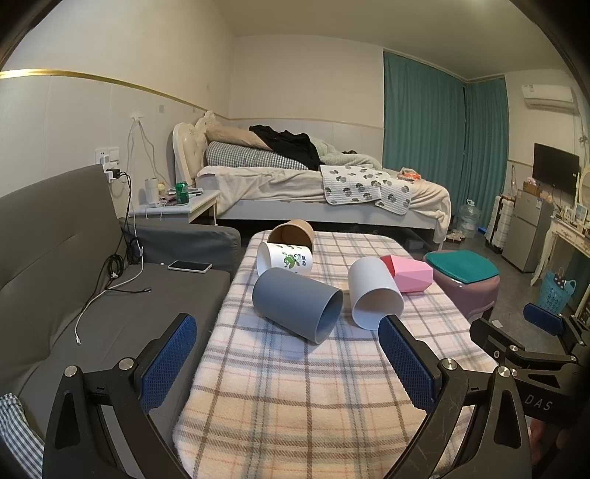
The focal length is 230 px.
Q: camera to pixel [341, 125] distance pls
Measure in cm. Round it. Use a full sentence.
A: The z-distance from the camera to pixel [341, 125] is 258 centimetres.
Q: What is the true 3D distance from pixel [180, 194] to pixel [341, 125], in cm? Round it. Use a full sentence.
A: As the crow flies, pixel [180, 194] to pixel [341, 125] is 243 centimetres.
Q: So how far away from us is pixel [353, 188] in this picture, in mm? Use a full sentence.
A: The camera is separated from pixel [353, 188] by 1466 millimetres.
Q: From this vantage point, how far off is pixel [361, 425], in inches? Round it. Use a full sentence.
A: Measured from the camera, pixel [361, 425] is 6 inches away.
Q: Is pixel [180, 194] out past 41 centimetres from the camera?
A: Yes.
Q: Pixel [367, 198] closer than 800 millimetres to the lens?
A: No.
